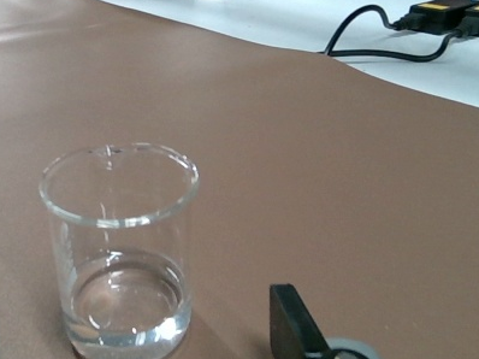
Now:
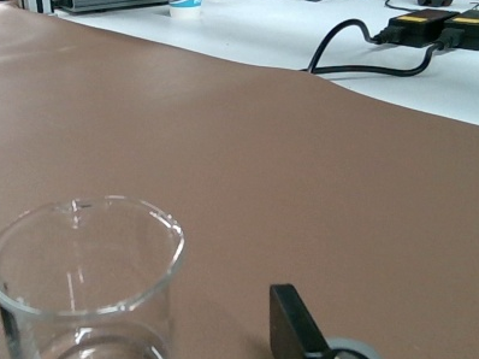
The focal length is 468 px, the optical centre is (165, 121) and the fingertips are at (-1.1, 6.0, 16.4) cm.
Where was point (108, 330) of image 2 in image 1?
[133, 256]
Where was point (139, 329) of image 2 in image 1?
[158, 258]
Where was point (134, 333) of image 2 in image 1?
[154, 260]
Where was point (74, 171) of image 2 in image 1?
[100, 136]
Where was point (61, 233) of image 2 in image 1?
[98, 172]
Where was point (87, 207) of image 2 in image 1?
[118, 152]
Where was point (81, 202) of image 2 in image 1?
[114, 148]
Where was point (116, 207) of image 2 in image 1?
[142, 153]
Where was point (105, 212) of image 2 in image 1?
[133, 157]
